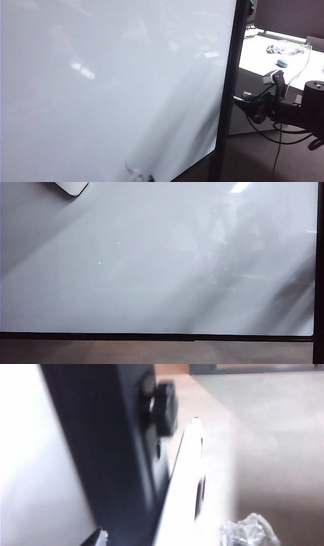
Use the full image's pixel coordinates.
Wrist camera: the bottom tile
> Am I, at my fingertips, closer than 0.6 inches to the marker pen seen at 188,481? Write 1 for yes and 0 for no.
0
